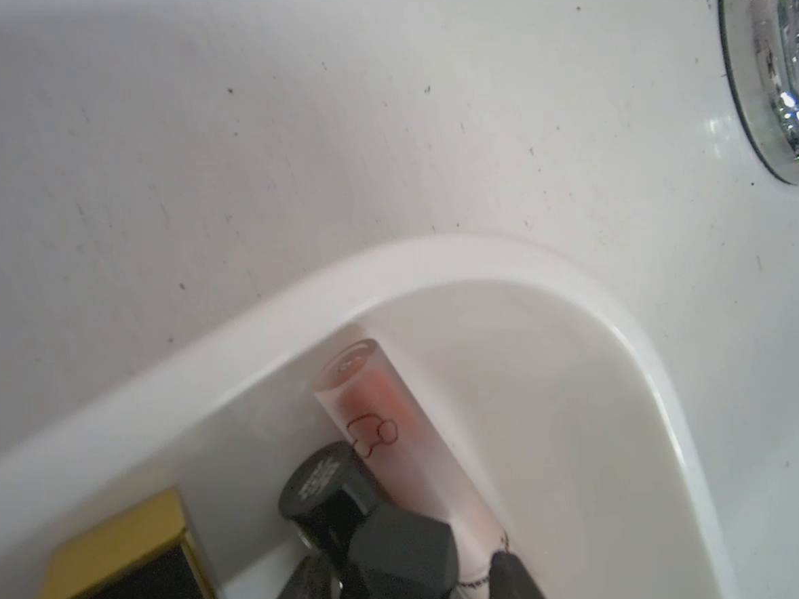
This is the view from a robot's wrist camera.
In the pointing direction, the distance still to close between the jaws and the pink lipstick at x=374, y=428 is 1.7 cm.
